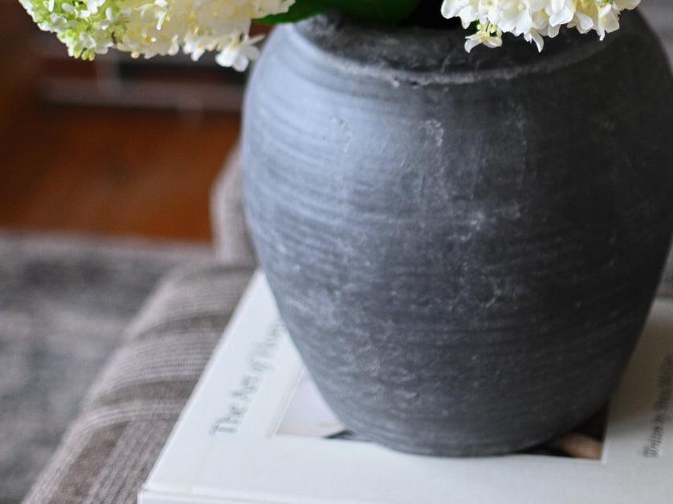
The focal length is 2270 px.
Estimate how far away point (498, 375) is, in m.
1.182
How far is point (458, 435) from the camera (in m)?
1.220
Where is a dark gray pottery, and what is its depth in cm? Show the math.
Pixel: (462, 220)
Edges: (268, 40), (622, 369)
Size in pixels = √((622 - 268)² + (369 - 40)²) = 483 px
Actual size ≈ 24.8 cm
Distance from the camera = focal length · actual size / size in pixels = 2270 · 24.8 / 483 = 116.6 cm
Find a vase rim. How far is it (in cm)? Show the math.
Pixel: (441, 50)
Edges: (275, 36), (646, 26)
Size in pixels = √((646 - 275)² + (36 - 26)²) = 371 px
Actual size ≈ 19.0 cm
Distance from the camera = focal length · actual size / size in pixels = 2270 · 19.0 / 371 = 116.3 cm
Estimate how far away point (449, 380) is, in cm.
118.4
